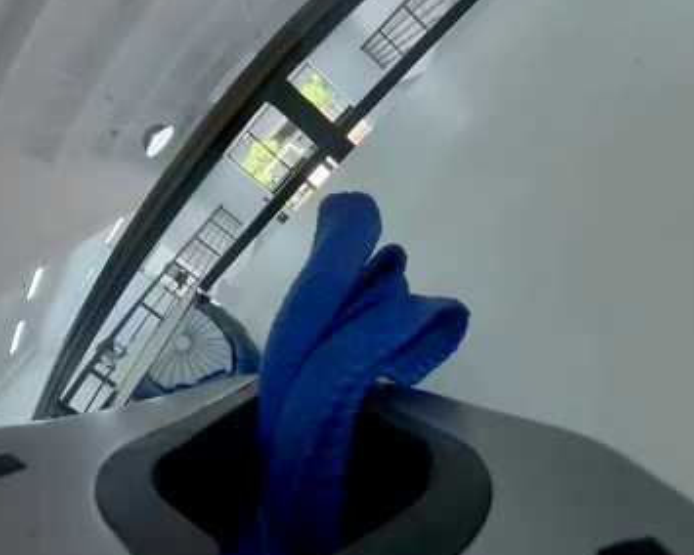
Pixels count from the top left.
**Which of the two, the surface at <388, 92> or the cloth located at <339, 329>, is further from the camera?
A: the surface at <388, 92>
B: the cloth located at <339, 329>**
A

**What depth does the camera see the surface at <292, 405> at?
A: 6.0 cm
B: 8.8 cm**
B

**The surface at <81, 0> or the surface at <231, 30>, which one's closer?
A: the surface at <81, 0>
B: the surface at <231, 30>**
A

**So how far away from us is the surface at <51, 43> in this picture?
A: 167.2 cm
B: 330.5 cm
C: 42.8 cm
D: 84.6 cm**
A

